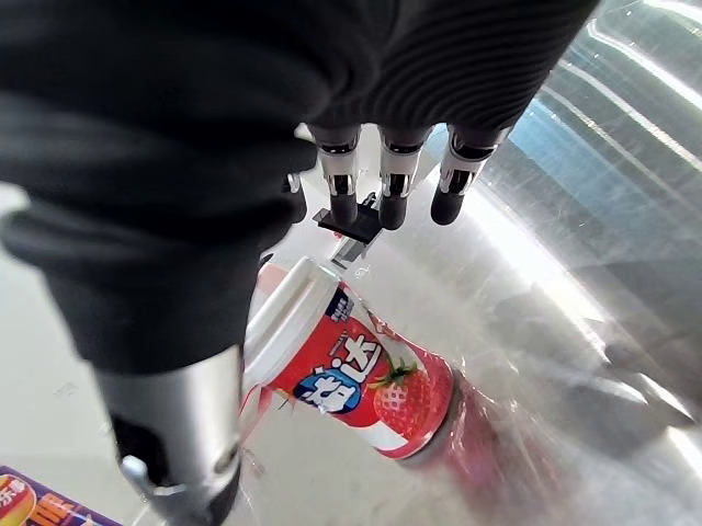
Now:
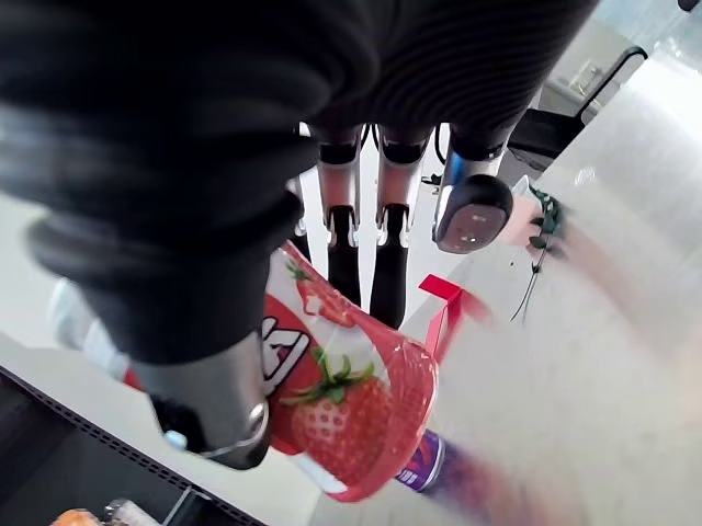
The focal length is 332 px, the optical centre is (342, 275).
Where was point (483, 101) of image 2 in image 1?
on the gripper
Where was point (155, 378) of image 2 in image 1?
on the gripper
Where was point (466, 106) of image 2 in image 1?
on the gripper
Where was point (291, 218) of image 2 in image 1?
on the gripper
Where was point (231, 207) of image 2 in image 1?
on the gripper
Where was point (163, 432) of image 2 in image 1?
on the gripper
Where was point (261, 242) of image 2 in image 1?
on the gripper
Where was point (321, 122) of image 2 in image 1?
on the gripper
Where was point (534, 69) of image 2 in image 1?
on the gripper
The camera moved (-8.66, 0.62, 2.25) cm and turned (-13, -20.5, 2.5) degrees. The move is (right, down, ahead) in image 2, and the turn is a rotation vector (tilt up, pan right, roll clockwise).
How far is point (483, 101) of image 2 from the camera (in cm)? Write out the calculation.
Same point in image 1: it moves with the camera, so can't triangulate
Depth by eye ~ 7.3 cm
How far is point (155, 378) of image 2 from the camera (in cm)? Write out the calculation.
Same point in image 1: it moves with the camera, so can't triangulate
Depth by eye ~ 6.7 cm
